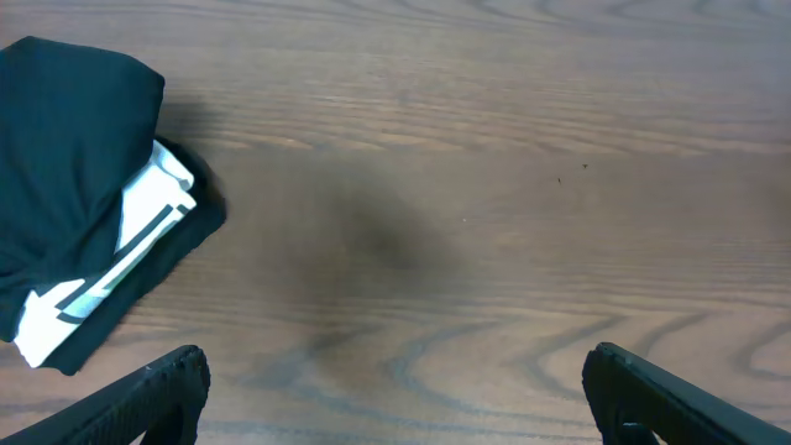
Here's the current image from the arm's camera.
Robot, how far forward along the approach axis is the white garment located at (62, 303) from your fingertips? 0.142 meters
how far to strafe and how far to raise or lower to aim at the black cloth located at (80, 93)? 0.210 meters left, 0.034 meters up
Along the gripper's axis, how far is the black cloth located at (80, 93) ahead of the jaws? 0.202 meters
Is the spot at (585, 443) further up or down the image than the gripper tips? Down
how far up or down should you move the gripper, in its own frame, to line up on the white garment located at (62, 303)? 0.092 meters down
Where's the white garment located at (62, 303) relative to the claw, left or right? Left
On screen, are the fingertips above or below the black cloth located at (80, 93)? Below
